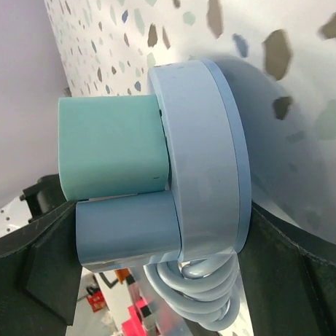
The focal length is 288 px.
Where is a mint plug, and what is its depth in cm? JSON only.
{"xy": [112, 147], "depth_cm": 11.1}
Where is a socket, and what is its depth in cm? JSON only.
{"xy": [207, 154], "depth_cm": 10.5}
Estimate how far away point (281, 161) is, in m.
0.133
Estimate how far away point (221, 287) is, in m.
0.162
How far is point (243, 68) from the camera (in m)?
0.131
